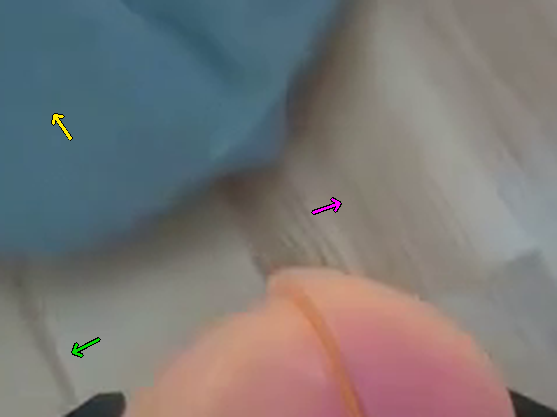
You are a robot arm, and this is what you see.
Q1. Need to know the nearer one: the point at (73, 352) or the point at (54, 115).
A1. point at (54, 115)

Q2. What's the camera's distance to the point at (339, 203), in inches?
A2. 5.5

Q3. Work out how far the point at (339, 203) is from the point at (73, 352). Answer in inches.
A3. 2.3

